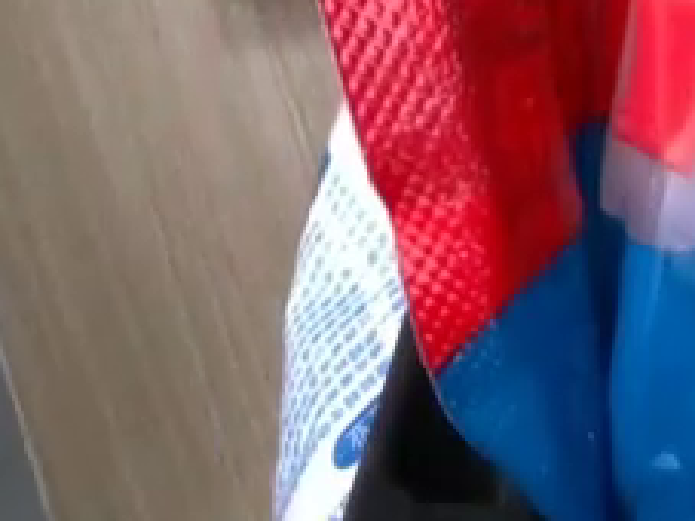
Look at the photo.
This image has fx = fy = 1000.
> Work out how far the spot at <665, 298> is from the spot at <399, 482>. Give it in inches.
~1.2 inches
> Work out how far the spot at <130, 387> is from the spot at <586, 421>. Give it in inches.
~13.2 inches
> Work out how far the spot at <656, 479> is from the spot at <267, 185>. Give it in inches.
~14.0 inches
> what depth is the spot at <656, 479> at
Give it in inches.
~2.6 inches
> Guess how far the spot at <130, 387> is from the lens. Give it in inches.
~15.4 inches
